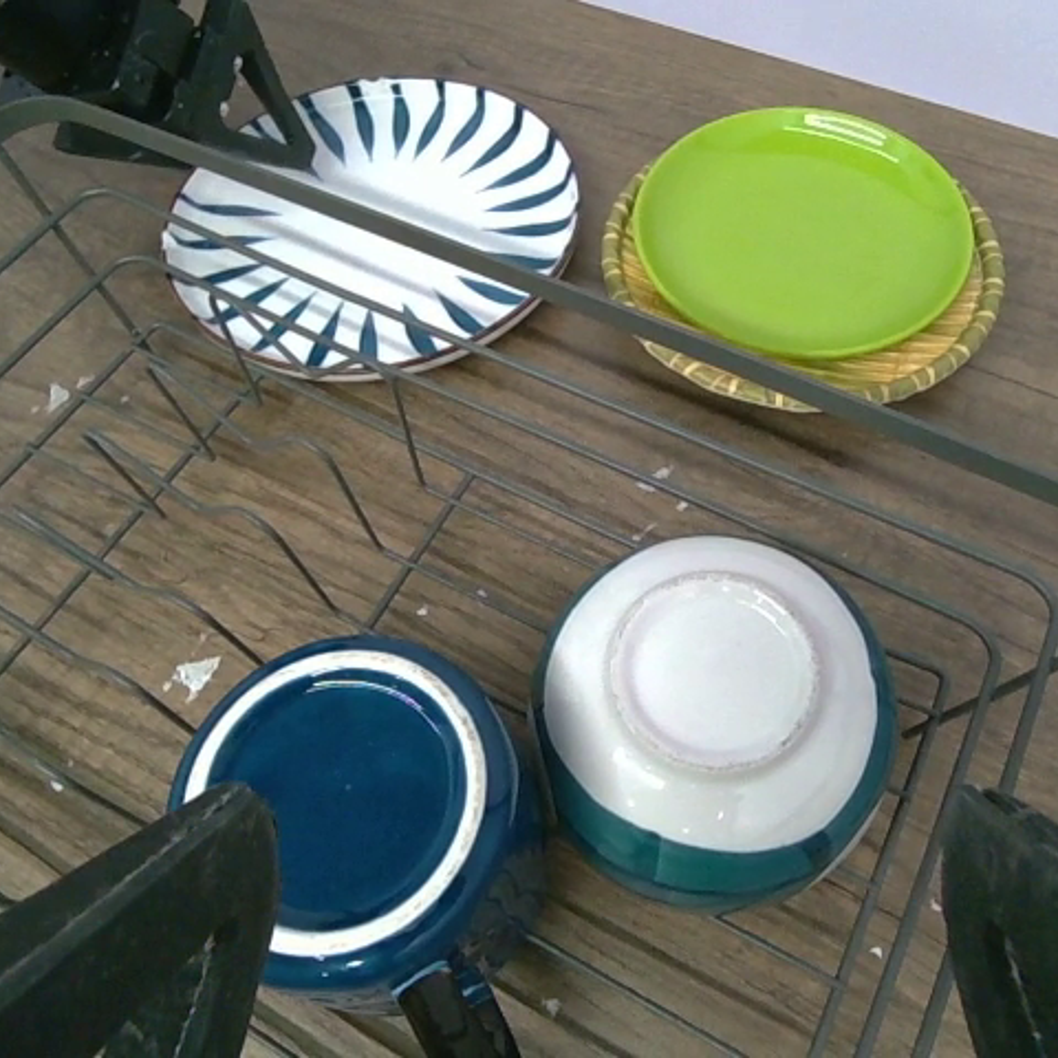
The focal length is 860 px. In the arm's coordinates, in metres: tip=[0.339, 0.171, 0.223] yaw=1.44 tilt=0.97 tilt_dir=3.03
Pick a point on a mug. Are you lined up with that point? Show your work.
Mug: at (375, 750)
Going straight down, the gripper lands at: (621, 966)
Offset right in the picture ≈ -0.057 m
Offset up in the picture ≈ 0.039 m
Picture right, in the arm's axes = (cos(yaw), sin(yaw)) = (cos(1.44), sin(1.44)) = (0.130, 0.991)
Picture up, in the arm's axes = (-sin(yaw), cos(yaw)) = (-0.991, 0.130)
Move = offset right · picture right + offset up · picture up = -0.057 · (0.130, 0.991) + 0.039 · (-0.991, 0.130) = (-0.046, -0.051) m
New position = tip + move = (0.339, 0.171) + (-0.046, -0.051) = (0.293, 0.120) m
Length of the move = √((-0.046)² + (-0.051)²) = 0.069 m
Lined up (within 0.02 m)? 0.069 ≥ 0.02, so no
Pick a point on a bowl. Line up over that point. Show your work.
Bowl: at (715, 693)
Going straight down, the gripper lands at: (621, 966)
Offset right in the picture ≈ 0.026 m
Offset up in the picture ≈ 0.060 m
Picture right, in the arm's axes = (cos(yaw), sin(yaw)) = (cos(1.44), sin(1.44)) = (0.130, 0.991)
Picture up, in the arm's axes = (-sin(yaw), cos(yaw)) = (-0.991, 0.130)
Move = offset right · picture right + offset up · picture up = 0.026 · (0.130, 0.991) + 0.060 · (-0.991, 0.130) = (-0.056, 0.034) m
New position = tip + move = (0.339, 0.171) + (-0.056, 0.034) = (0.283, 0.205) m
Length of the move = √((-0.056)² + 0.034²) = 0.066 m
Lined up already (within 0.02 m)? 0.066 ≥ 0.02, so no
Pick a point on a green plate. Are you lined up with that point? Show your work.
Green plate: at (803, 232)
Going straight down, the gripper lands at: (621, 966)
Offset right in the picture ≈ 0.087 m
Offset up in the picture ≈ 0.304 m
Picture right, in the arm's axes = (cos(yaw), sin(yaw)) = (cos(1.44), sin(1.44)) = (0.130, 0.991)
Picture up, in the arm's axes = (-sin(yaw), cos(yaw)) = (-0.991, 0.130)
Move = offset right · picture right + offset up · picture up = 0.087 · (0.130, 0.991) + 0.304 · (-0.991, 0.130) = (-0.290, 0.126) m
New position = tip + move = (0.339, 0.171) + (-0.290, 0.126) = (0.049, 0.297) m
Length of the move = √((-0.290)² + 0.126²) = 0.316 m
Lined up (within 0.02 m)? 0.316 ≥ 0.02, so no
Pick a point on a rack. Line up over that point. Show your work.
Rack: at (131, 505)
Going straight down, the gripper lands at: (621, 966)
Offset right in the picture ≈ -0.205 m
Offset up in the picture ≈ 0.172 m
Picture right, in the arm's axes = (cos(yaw), sin(yaw)) = (cos(1.44), sin(1.44)) = (0.130, 0.991)
Picture up, in the arm's axes = (-sin(yaw), cos(yaw)) = (-0.991, 0.130)
Move = offset right · picture right + offset up · picture up = -0.205 · (0.130, 0.991) + 0.172 · (-0.991, 0.130) = (-0.197, -0.181) m
New position = tip + move = (0.339, 0.171) + (-0.197, -0.181) = (0.142, -0.010) m
Length of the move = √((-0.197)² + (-0.181)²) = 0.268 m
Lined up already (within 0.02 m)? 0.268 ≥ 0.02, so no
